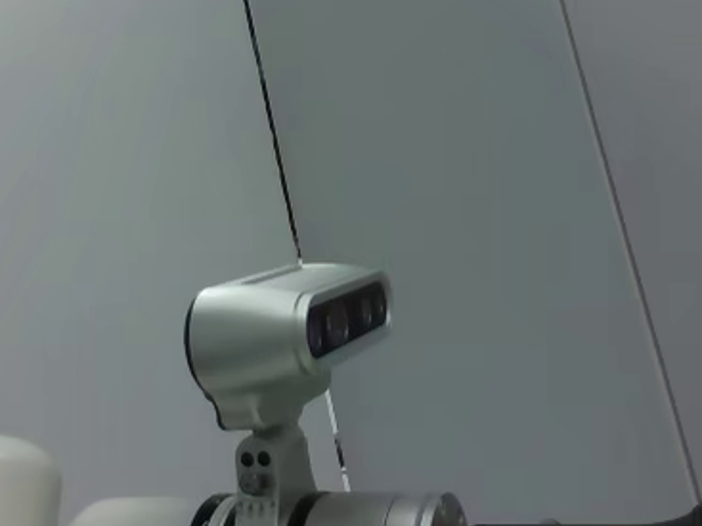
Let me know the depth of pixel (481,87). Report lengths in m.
0.793 m
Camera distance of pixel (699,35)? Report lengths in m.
0.625 m
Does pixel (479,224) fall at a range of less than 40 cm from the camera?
no
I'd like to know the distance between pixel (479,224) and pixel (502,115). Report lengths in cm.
8.1 cm
